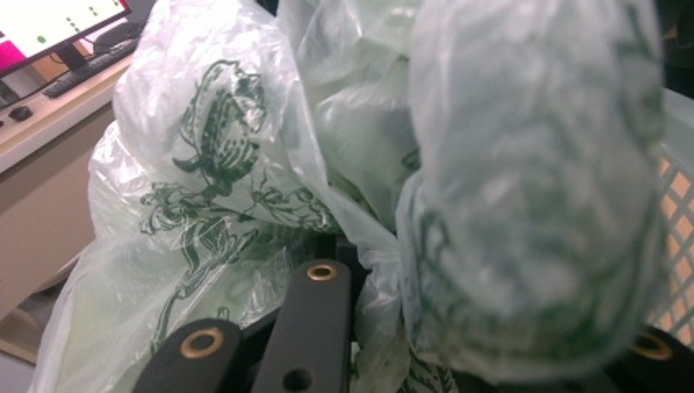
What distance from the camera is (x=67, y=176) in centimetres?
119.8

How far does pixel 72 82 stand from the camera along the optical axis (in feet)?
4.366

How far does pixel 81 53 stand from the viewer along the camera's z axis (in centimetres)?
150.2

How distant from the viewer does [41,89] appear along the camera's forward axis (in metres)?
1.455

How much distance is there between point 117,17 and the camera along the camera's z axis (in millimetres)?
1513

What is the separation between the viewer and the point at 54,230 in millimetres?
1195

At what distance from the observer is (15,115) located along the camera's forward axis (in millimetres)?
1166

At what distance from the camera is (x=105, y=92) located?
122.6cm

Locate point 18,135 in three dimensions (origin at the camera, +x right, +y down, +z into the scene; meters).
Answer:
(-1.029, -0.194, 1.103)

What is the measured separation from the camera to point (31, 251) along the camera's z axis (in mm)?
1157

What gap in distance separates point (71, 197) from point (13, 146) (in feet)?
0.725

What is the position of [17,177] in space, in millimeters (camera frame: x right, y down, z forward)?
(-1026, -60, 1095)

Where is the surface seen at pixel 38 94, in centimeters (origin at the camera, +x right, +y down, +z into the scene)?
(-125.2, -41.7, 142.8)

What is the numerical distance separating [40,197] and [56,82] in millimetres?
531
